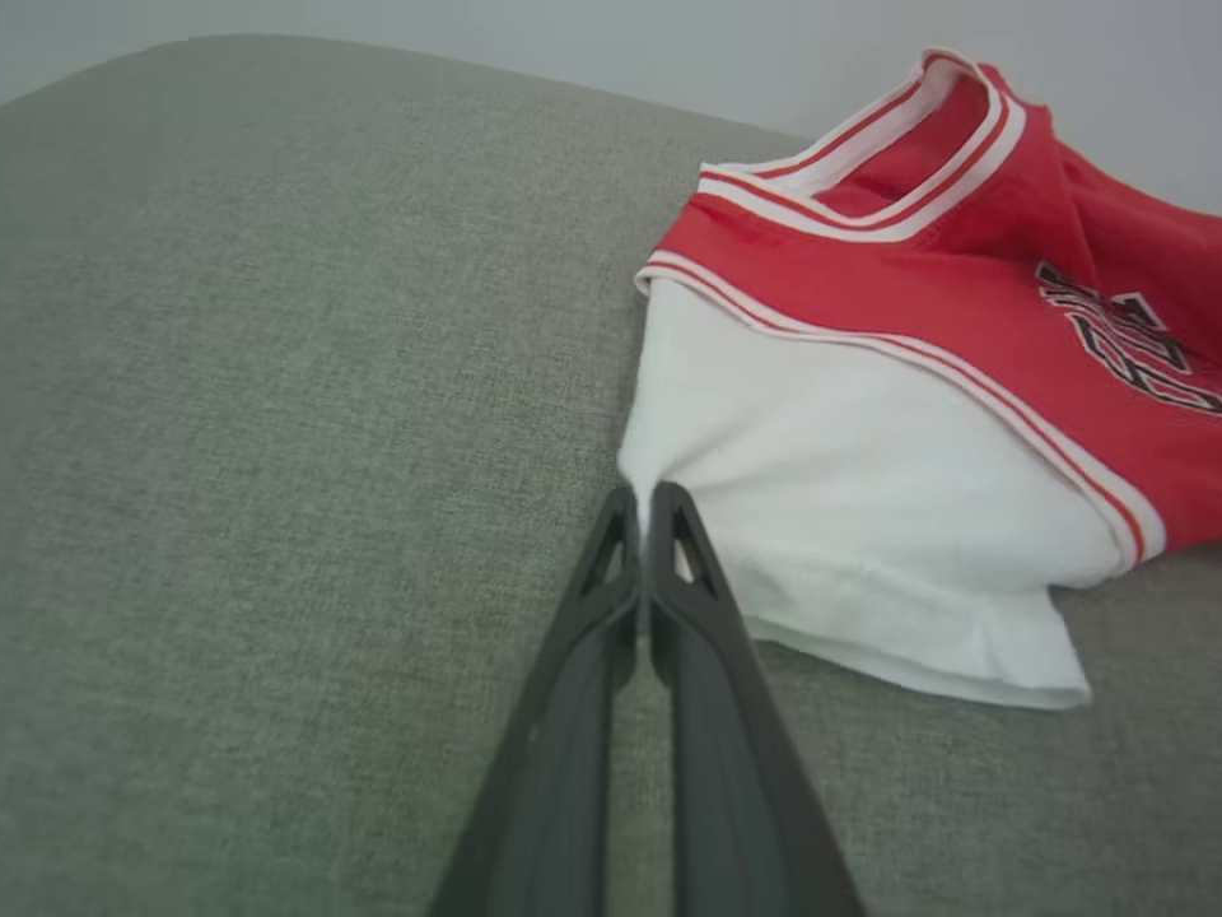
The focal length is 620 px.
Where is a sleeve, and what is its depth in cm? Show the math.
Location: (853, 508)
Opposite edges: (627, 424), (1064, 586)
Span in the image = sqrt((1064 - 627)**2 + (586 - 424)**2) = 466 px
Actual span ~ 11.1 cm
Distance = focal length * actual span / span in the image = 620 * 11.1 / 466 = 14.8 cm
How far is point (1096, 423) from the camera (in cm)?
16.9
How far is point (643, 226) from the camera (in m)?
0.219
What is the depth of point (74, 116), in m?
0.236
